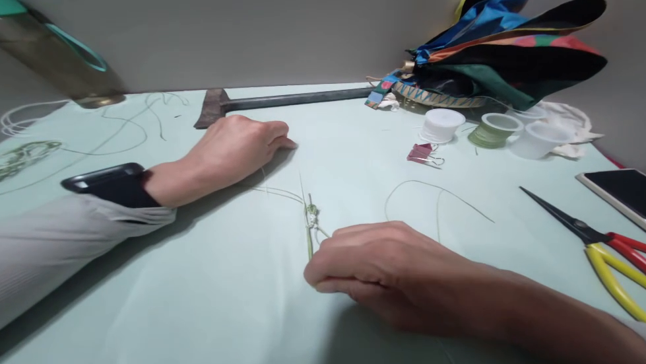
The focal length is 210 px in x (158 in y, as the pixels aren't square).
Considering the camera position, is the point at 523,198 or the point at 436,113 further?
the point at 436,113

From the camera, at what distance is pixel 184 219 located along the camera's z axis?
0.223 meters

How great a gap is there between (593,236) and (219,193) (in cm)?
36.6

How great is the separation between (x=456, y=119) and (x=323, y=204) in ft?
0.699

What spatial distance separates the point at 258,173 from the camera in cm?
24.9

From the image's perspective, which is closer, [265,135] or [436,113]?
[265,135]

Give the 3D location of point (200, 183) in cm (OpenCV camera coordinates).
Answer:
(-10.2, 0.0, 19.2)

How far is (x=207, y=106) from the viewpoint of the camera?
0.329 meters

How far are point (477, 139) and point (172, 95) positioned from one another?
1.700 feet

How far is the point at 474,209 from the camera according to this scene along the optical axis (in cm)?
19.5

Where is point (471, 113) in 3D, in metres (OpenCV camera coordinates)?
(0.234, -0.144, 0.287)

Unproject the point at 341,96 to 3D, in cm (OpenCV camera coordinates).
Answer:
(3.3, -20.1, 34.3)

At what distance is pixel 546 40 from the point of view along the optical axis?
0.569 ft

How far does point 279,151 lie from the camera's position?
27.1 centimetres

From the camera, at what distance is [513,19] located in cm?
21.5

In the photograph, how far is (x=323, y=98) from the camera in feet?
1.114

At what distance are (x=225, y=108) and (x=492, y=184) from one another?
39.9cm

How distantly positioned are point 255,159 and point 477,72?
0.293m

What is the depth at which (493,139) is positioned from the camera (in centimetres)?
23.9

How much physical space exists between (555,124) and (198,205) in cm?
49.9
